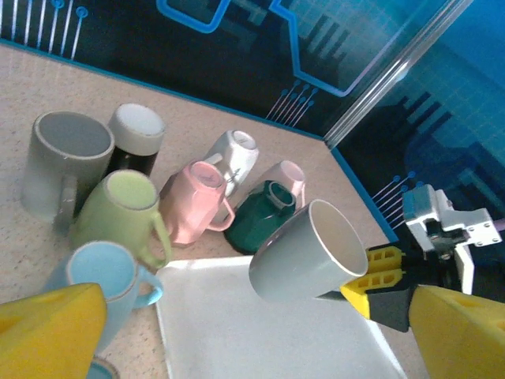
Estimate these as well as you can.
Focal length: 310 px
(1) Would a robot that picked up the light blue mug seen at (102, 262) and carried it to the white mug seen at (233, 153) need to move it farther from the camera or closer to the camera?
[1] closer
[2] farther
Solution: 2
(2) Horizontal direction for moving the white mug seen at (233, 153) to the light blue mug seen at (102, 262)? (left/right)
[1] right
[2] left
Solution: 2
(3) Judging by the image, which way, down or up, should the white mug seen at (233, 153) go to reach the light blue mug seen at (102, 262)?
[1] down
[2] up
Solution: 1
